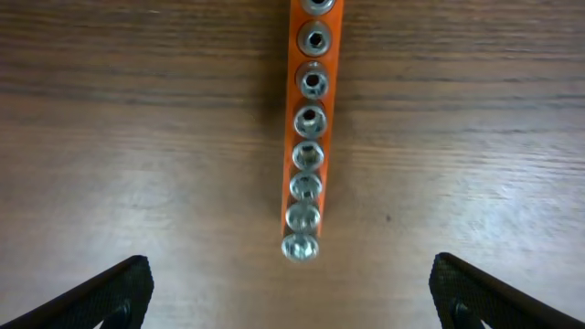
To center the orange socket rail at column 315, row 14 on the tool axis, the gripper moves 0.3in right and 2.9in up.
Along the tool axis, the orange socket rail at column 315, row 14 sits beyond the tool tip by 1.0in.
